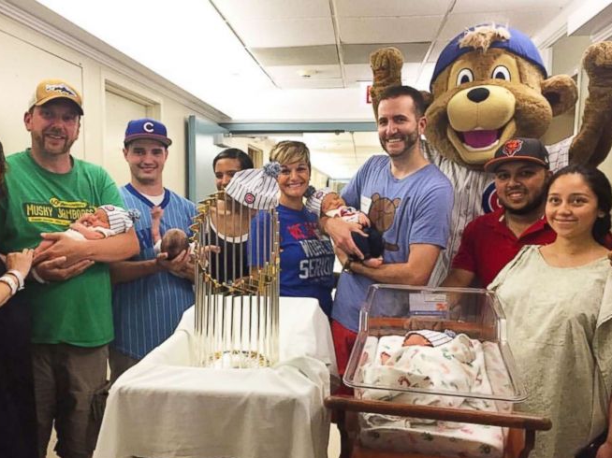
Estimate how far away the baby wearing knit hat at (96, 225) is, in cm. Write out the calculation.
Endpoints: (62, 233), (138, 212)
Real size ~ 20.7 cm
Size in pixels = sqrt((138 - 62)**2 + (233 - 212)**2) = 79 px
Focal length ~ 570 px
Distance = focal length * real size / size in pixels = 570 * 20.7 / 79 = 149.4 cm
